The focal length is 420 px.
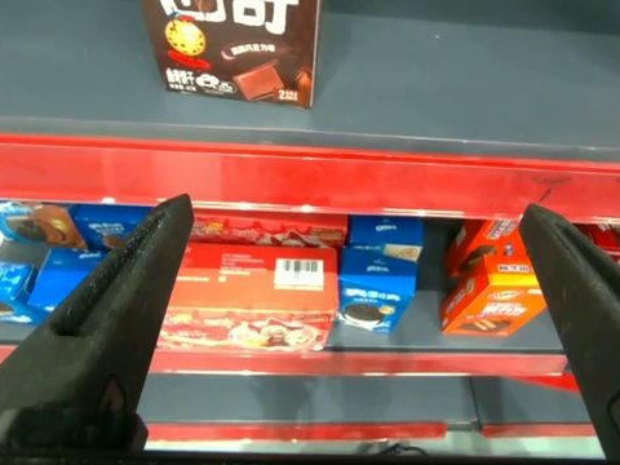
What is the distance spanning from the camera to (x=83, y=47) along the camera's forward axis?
0.926ft

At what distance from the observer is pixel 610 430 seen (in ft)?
0.279

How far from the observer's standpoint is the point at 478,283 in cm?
51.6

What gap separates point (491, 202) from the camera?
264mm

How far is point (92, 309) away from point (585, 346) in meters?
0.105

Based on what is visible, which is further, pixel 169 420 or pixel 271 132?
pixel 169 420

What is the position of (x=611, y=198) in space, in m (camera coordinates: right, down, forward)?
(0.188, -0.021, 0.265)

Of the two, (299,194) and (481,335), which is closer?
(299,194)

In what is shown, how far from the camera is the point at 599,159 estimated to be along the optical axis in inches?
10.21

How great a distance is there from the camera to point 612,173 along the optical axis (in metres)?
0.256

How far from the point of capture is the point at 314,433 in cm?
91.7

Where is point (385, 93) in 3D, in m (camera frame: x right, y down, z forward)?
(0.048, -0.088, 0.274)

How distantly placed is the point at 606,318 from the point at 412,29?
285 millimetres

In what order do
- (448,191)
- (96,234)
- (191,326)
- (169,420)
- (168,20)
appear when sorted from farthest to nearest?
(169,420)
(96,234)
(191,326)
(448,191)
(168,20)

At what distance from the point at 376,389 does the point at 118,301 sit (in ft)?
3.121

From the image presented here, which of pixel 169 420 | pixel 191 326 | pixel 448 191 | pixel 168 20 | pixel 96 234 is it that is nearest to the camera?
pixel 168 20

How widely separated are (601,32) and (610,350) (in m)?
0.349

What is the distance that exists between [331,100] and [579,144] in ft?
0.501

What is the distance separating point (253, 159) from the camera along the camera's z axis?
243 mm

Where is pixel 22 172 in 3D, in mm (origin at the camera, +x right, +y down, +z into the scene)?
(-166, -35, 255)

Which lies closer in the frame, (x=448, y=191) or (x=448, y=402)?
(x=448, y=191)

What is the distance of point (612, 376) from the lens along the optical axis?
84 millimetres

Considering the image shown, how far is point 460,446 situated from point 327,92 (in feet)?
3.112
